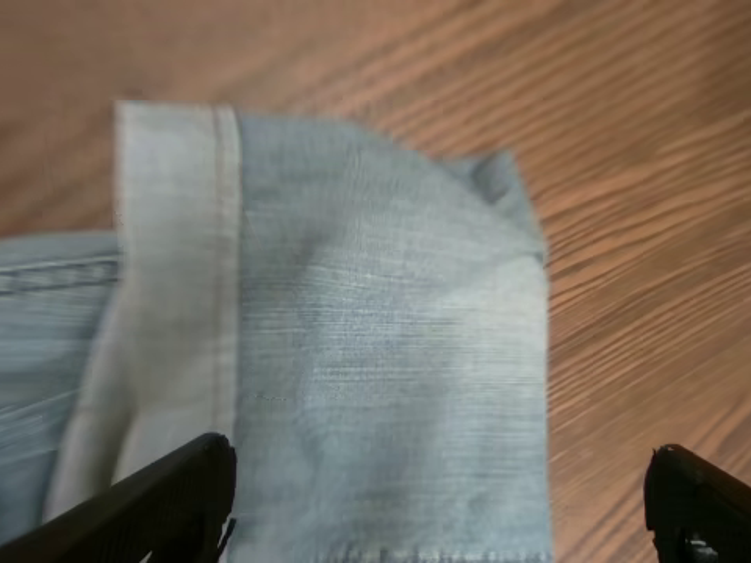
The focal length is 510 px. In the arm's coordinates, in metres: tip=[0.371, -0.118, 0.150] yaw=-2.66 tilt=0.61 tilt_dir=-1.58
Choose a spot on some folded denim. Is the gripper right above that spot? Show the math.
Folded denim: pixel (382, 344)
Going straight down, the gripper lands at: (354, 390)
Error right in the image ≈ 0.011 m
Error up in the image ≈ 0.018 m
Image right, in the arm's axes = (cos(yaw), sin(yaw)) = (cos(-2.66), sin(-2.66)) = (-0.886, -0.463)
Image up, in the arm's axes = (-sin(yaw), cos(yaw)) = (0.463, -0.886)
Move = error right · image right + error up · image up = 0.011 · (-0.886, -0.463) + 0.018 · (0.463, -0.886) = (-0.001, -0.021) m
New position = tip + move = (0.371, -0.118) + (-0.001, -0.021) = (0.370, -0.139) m
Length of the move = √((-0.001)² + (-0.021)²) = 0.021 m
Lined up (within 0.02 m)? 0.021 ≥ 0.02, so no
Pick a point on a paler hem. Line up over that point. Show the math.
Paler hem: pixel (179, 252)
Going straight down, the gripper lands at: (354, 390)
Error right in the image ≈ -0.060 m
Error up in the image ≈ 0.048 m
Image right, in the arm's axes = (cos(yaw), sin(yaw)) = (cos(-2.66), sin(-2.66)) = (-0.886, -0.463)
Image up, in the arm's axes = (-sin(yaw), cos(yaw)) = (0.463, -0.886)
Move = error right · image right + error up · image up = -0.060 · (-0.886, -0.463) + 0.048 · (0.463, -0.886) = (0.075, -0.015) m
New position = tip + move = (0.371, -0.118) + (0.075, -0.015) = (0.446, -0.133) m
Length of the move = √(0.075² + (-0.015)²) = 0.076 m
Lined up to begin with (within 0.02 m)? 0.076 ≥ 0.02, so no
